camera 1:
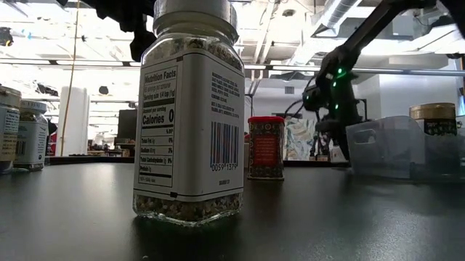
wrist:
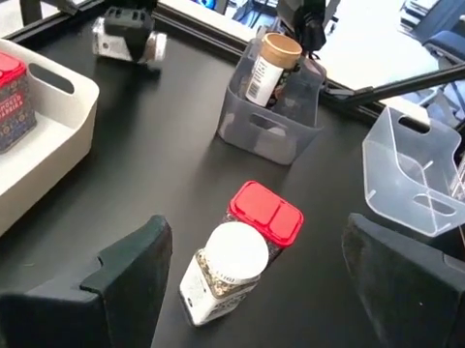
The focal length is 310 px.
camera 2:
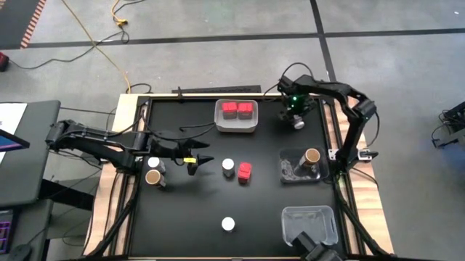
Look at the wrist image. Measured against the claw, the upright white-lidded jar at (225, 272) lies left.
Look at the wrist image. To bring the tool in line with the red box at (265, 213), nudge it right.
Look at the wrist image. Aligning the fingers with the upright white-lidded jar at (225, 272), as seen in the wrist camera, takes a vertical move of 7.7 cm down.
